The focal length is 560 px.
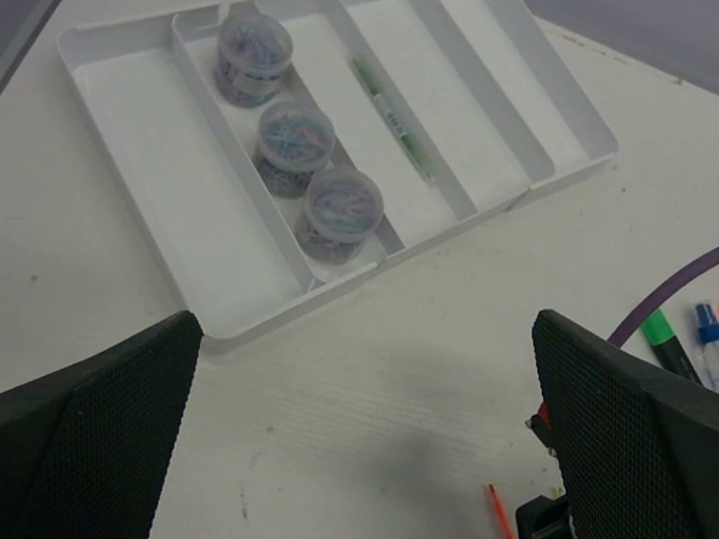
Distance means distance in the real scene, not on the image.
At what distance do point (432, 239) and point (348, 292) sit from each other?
81 millimetres

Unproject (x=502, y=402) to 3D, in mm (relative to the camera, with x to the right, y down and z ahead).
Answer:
(117, 108, 450)

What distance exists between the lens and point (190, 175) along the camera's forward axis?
44.9 cm

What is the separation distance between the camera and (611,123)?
2.002 ft

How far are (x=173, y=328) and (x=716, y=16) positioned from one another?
2.452 feet

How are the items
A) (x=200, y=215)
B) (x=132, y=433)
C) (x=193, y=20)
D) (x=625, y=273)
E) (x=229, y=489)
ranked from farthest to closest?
(x=625, y=273), (x=193, y=20), (x=200, y=215), (x=229, y=489), (x=132, y=433)

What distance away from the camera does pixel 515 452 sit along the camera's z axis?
0.438 metres

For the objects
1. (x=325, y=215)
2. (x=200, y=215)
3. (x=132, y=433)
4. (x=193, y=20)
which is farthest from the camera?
(x=193, y=20)

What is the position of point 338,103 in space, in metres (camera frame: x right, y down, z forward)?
(-0.019, -0.153, 0.511)

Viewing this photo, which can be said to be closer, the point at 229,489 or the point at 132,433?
the point at 132,433

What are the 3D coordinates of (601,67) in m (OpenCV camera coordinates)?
(0.289, -0.241, 0.642)

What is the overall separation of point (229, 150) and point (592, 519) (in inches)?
15.88

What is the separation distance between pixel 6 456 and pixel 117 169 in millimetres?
371

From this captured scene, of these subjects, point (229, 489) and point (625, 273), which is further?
point (625, 273)

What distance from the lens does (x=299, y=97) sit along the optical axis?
0.490 metres

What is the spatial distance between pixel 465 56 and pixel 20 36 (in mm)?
397

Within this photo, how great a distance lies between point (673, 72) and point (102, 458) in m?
0.788

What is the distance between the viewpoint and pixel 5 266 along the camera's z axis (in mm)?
391

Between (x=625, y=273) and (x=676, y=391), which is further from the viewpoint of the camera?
(x=625, y=273)

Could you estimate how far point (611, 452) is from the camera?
0.099m

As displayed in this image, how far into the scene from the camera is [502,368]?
0.462m

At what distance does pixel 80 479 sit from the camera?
9.8 cm

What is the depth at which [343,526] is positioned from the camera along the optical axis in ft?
1.268
